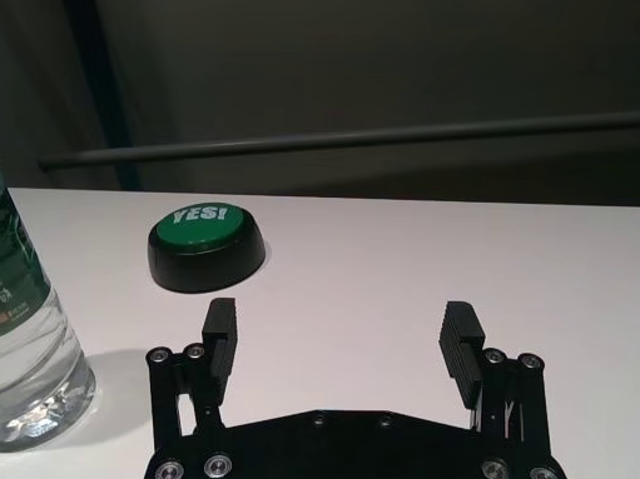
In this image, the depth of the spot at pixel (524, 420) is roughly 12.7 cm.
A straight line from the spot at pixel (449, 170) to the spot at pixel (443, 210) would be 42.7 cm long.
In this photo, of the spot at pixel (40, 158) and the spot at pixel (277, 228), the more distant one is the spot at pixel (40, 158).
